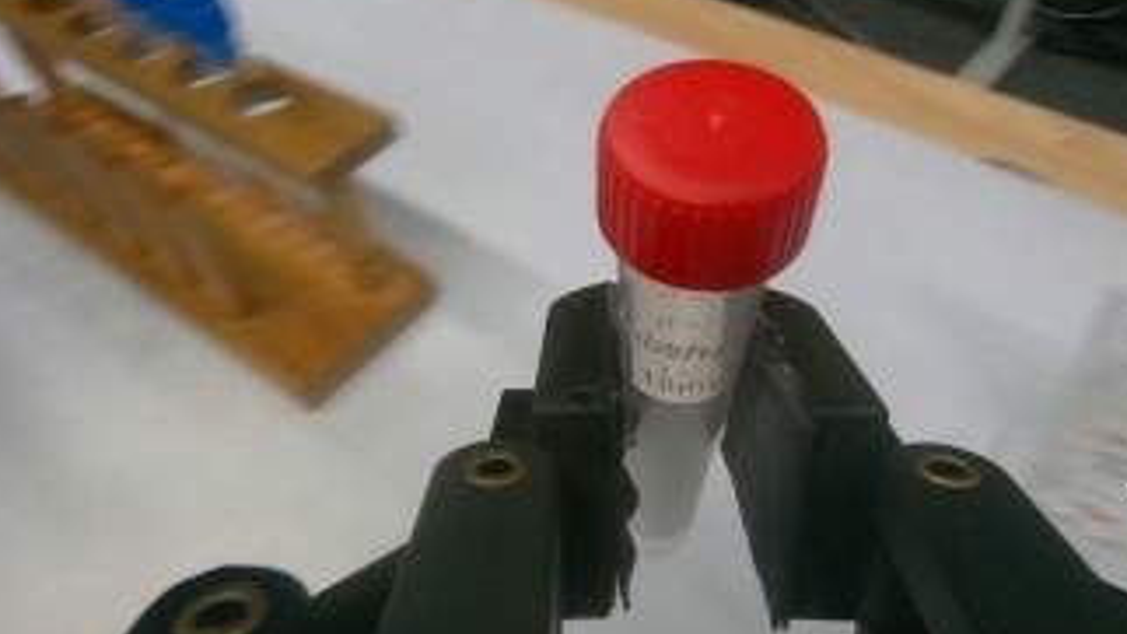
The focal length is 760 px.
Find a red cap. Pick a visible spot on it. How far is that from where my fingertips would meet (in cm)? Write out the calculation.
Where the fingertips would meet: pixel (660, 369), depth ~ 11.2 cm
Red cap: pixel (712, 145), depth ~ 6.6 cm
Ahead = object depth - fingertip depth = 6.6 - 11.2 = -4.6 cm
Right of the fingertips ~ 0.1 cm
Down from the fingertips ~ -2.3 cm
Total distance = sqrt(ahead**2 + right**2 + down**2) = sqrt((-4.6)**2 + 0.1**2 + (-2.3)**2) = 5.1 cm
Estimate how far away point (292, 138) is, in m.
0.232
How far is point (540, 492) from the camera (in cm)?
6.7
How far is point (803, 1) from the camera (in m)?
1.749
